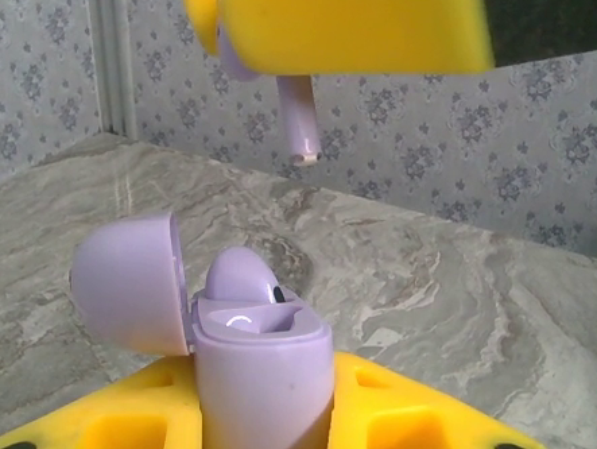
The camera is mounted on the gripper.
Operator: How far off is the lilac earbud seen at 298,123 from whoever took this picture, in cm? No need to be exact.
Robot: Roughly 9 centimetres from the viewpoint.
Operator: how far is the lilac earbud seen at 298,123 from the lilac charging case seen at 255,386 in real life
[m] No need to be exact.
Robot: Roughly 0.04 metres.
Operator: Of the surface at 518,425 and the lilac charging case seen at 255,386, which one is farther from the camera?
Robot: Probably the surface at 518,425.
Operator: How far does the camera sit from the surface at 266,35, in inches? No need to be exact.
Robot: The camera is 3 inches from the surface at 266,35.
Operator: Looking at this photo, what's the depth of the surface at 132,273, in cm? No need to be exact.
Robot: Maybe 7 centimetres.
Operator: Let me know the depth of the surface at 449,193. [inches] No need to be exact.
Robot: The depth is 28 inches.
